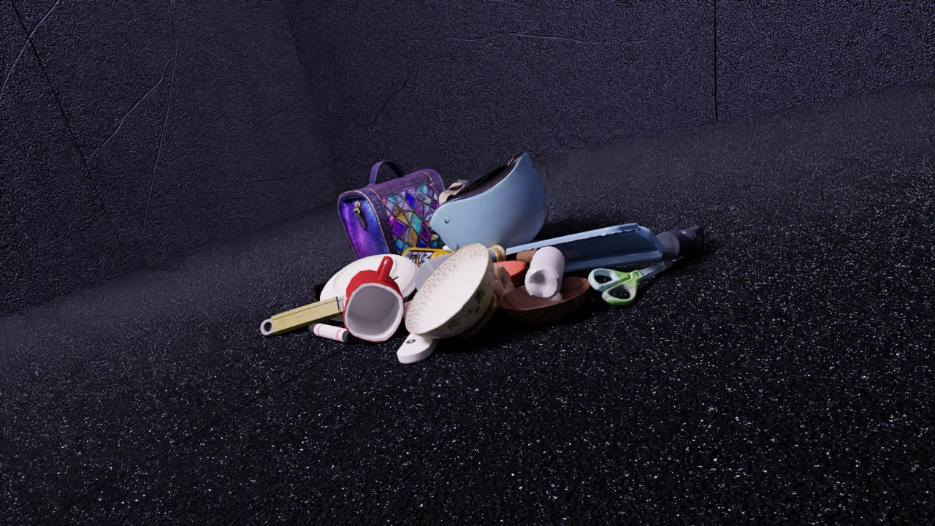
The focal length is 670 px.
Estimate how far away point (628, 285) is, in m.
0.860
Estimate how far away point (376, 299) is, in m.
0.922
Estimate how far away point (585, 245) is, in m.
0.930
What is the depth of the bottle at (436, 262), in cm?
110.9
